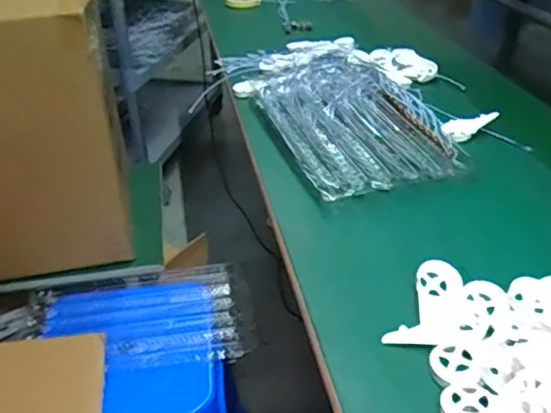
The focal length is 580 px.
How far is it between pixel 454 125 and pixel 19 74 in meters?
0.672

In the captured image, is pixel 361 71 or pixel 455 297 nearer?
pixel 455 297

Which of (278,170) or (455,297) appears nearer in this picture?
(455,297)

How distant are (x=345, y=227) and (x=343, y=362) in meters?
0.209

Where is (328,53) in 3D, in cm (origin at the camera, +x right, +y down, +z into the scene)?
(10.2, -29.6, 112.3)

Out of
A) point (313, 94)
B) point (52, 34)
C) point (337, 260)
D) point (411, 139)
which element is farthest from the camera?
point (313, 94)

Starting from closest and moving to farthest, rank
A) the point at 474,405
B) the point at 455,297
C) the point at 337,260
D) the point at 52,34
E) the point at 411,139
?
the point at 474,405 → the point at 455,297 → the point at 337,260 → the point at 52,34 → the point at 411,139

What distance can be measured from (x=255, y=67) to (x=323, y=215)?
485 millimetres

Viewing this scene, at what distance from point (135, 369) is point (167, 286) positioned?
0.594ft

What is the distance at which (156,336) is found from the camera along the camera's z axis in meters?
0.940

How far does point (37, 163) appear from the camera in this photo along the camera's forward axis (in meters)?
1.240

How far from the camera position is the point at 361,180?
2.507ft

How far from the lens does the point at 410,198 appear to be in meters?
0.738

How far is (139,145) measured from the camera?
6.860ft

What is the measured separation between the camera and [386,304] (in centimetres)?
58.0

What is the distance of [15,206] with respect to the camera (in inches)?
54.96

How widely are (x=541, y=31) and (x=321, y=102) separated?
5.735 feet

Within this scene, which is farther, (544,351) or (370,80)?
(370,80)

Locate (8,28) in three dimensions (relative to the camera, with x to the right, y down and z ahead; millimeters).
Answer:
(-352, -235, 753)

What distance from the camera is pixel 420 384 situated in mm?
499

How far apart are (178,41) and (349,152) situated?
142.6cm

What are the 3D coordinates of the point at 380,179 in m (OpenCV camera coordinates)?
(0.138, -0.035, 0.766)

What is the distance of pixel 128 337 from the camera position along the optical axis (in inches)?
36.87
